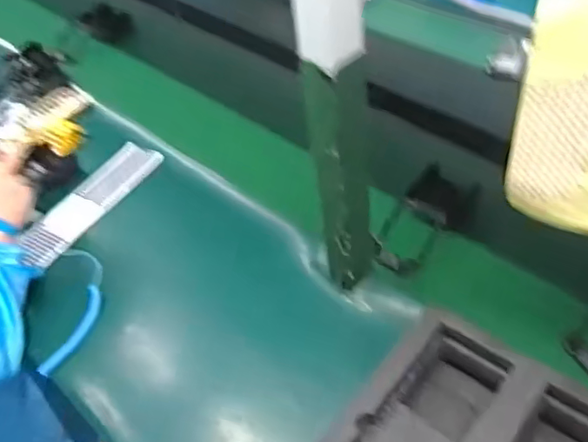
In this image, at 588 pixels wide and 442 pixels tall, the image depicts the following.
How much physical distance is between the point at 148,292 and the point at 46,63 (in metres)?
0.521

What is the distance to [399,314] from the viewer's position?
2.243 feet

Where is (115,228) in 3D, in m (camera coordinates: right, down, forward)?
(-0.274, 0.014, 0.896)

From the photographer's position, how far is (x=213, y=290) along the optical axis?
36.50 inches

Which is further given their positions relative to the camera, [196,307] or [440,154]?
[196,307]

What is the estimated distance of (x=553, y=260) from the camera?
73.6cm

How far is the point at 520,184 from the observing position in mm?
431

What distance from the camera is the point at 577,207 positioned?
0.418 m

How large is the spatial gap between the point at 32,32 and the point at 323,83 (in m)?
1.005

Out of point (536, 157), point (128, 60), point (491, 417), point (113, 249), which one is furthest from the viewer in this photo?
point (128, 60)

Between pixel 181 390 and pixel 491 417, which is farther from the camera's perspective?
pixel 181 390

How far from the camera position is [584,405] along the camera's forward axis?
18.87 inches

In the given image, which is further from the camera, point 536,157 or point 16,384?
point 16,384

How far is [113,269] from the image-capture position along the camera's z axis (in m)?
0.898

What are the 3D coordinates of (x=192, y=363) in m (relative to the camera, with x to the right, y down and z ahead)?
(-0.164, 0.232, 0.913)

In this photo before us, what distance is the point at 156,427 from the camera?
904mm

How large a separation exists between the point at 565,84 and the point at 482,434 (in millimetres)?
301

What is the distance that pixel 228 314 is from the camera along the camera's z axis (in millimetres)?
907

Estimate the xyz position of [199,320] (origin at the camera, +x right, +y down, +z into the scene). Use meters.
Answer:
(-0.153, 0.165, 0.925)

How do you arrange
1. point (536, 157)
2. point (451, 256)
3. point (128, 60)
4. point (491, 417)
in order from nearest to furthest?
point (536, 157) < point (491, 417) < point (451, 256) < point (128, 60)

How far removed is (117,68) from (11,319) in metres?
0.805

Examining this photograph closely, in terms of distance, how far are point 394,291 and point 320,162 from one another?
0.203 metres

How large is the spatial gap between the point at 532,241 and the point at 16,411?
0.810m
